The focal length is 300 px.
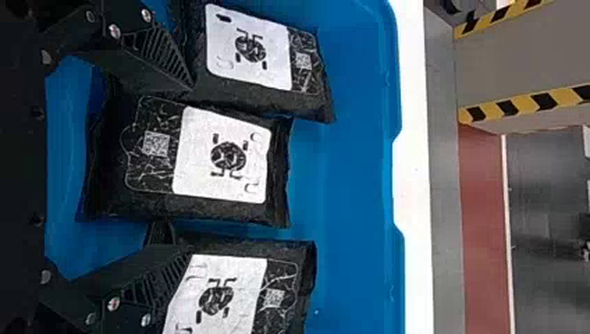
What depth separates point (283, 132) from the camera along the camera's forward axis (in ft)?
0.81

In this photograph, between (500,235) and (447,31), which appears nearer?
(447,31)

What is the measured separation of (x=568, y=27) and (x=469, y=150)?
92.4 centimetres

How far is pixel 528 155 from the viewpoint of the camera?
10.387ft

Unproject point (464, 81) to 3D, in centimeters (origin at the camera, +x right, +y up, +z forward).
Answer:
(116.9, 60.1, 213.7)

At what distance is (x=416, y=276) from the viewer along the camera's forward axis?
15.88 inches

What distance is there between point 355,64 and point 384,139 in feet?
0.26

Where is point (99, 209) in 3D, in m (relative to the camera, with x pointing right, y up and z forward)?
(-0.122, -0.027, 0.183)

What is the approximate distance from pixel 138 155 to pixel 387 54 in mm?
218

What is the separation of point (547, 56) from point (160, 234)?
2316mm

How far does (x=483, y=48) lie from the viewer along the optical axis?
2056 mm

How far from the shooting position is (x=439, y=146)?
6.466 ft

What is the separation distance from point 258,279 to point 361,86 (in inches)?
7.41

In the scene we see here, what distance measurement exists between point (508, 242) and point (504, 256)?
0.17 meters

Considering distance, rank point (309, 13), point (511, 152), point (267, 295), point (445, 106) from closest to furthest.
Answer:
point (267, 295) → point (309, 13) → point (445, 106) → point (511, 152)

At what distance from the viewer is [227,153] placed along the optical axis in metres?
0.21

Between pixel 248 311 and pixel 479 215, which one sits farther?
pixel 479 215

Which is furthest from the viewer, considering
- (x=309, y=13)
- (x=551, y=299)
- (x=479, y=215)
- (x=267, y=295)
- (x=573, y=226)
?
(x=573, y=226)

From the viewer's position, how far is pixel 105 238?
19.5cm

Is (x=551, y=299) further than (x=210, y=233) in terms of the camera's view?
Yes

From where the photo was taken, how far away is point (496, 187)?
2.57 m

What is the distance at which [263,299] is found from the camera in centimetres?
21.5

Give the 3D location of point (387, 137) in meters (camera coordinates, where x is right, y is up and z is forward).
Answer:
(0.076, 0.025, 0.263)
